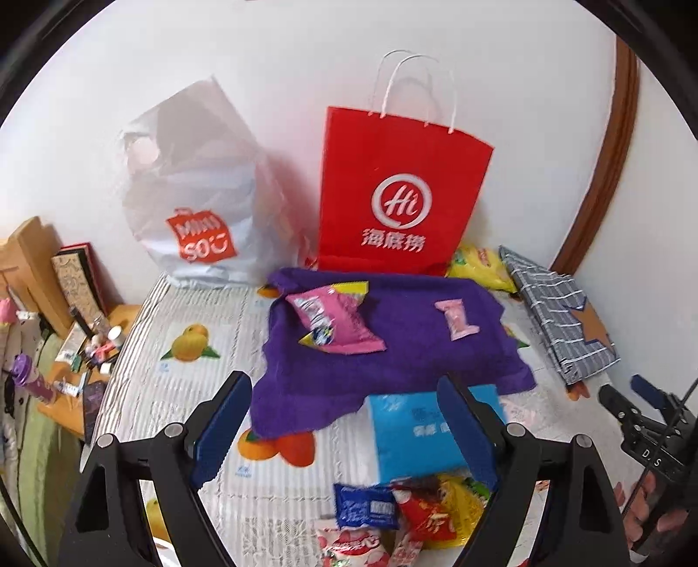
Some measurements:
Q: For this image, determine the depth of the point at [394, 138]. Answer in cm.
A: 28.9 centimeters
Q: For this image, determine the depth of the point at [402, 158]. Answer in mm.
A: 308 millimeters
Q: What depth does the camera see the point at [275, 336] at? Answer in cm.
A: 31.0 centimeters
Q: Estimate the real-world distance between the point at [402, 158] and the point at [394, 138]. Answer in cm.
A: 3.0 centimeters
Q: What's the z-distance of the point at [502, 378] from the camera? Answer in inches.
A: 12.0 inches
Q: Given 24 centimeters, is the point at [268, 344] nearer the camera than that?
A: no
